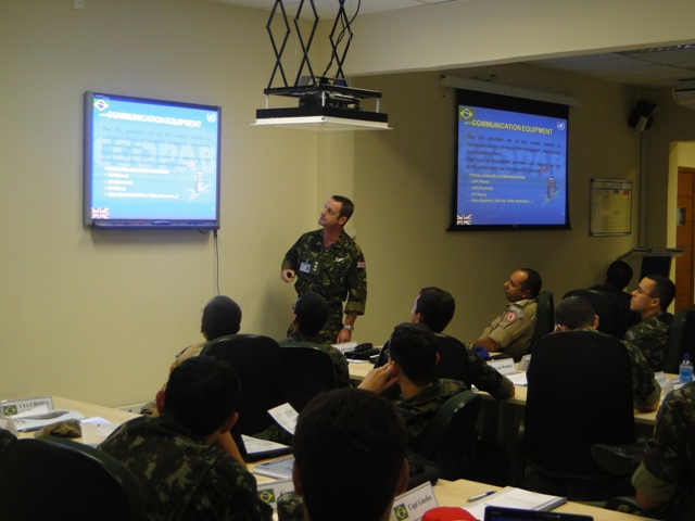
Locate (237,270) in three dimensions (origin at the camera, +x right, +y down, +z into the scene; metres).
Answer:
(-0.79, 0.07, 6.33)

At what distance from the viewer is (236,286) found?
6332 millimetres

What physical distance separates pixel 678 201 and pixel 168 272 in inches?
291

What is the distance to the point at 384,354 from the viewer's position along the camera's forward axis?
13.7ft

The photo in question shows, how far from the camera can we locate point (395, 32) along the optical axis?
6.42 metres

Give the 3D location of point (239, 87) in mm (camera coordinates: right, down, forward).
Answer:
(-773, -1239, 6285)

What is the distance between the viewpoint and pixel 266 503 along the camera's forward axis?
7.52ft

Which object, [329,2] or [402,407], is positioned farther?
[329,2]

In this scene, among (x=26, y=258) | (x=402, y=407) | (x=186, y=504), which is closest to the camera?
(x=186, y=504)

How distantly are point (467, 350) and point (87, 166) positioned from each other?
2740mm

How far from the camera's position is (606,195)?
992 cm

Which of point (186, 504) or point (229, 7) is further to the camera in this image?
point (229, 7)

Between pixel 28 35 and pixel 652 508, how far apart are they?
4.26 meters

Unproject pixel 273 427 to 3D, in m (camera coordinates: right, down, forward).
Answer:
(-0.29, 0.64, 3.39)

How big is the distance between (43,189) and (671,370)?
373cm

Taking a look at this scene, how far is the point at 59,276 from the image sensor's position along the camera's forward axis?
209 inches

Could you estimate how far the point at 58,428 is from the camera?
316cm

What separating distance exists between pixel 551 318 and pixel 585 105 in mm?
4760

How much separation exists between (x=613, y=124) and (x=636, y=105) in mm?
563

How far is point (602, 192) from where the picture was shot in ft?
32.3

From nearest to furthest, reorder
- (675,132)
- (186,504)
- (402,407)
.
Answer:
(186,504) → (402,407) → (675,132)

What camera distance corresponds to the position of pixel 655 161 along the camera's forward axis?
416 inches

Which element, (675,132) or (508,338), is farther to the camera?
(675,132)
